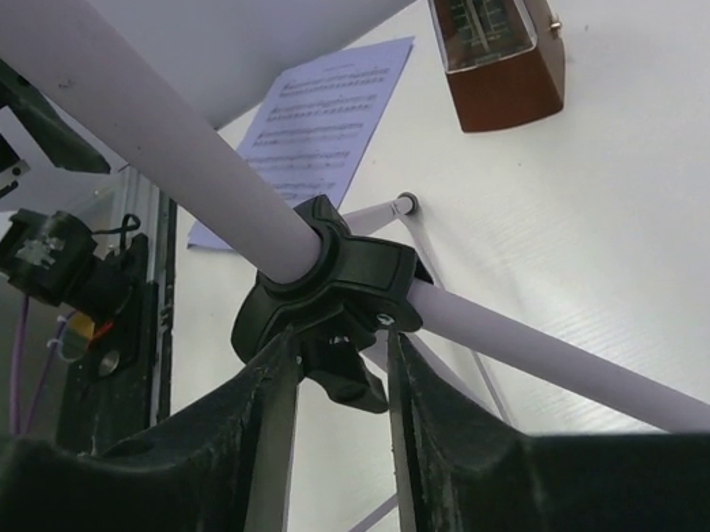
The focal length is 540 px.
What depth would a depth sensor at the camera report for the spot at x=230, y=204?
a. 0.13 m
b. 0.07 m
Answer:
a.
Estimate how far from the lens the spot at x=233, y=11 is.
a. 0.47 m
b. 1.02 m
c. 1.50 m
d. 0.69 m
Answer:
d.
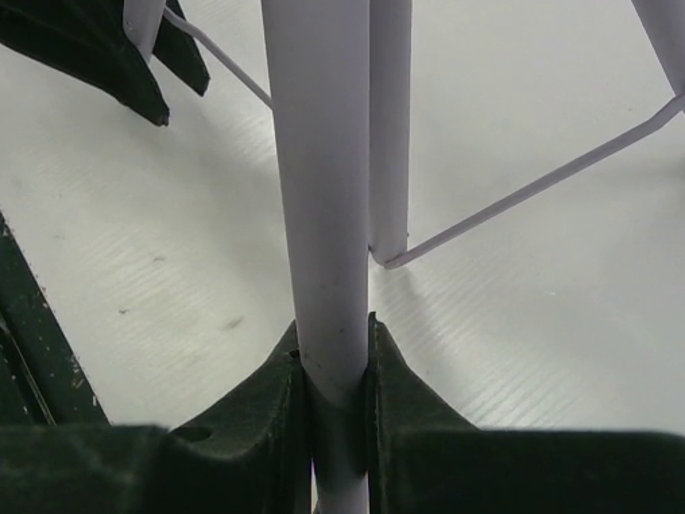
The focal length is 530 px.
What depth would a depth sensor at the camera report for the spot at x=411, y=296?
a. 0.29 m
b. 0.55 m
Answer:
a.
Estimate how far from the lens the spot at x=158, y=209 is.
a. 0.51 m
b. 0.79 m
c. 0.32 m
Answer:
c.
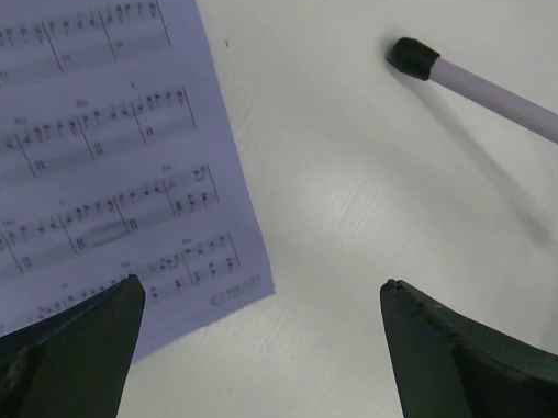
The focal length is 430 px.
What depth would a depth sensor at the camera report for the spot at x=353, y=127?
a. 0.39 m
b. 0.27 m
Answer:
b.
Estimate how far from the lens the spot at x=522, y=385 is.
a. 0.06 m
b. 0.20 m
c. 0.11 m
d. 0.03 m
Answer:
a.
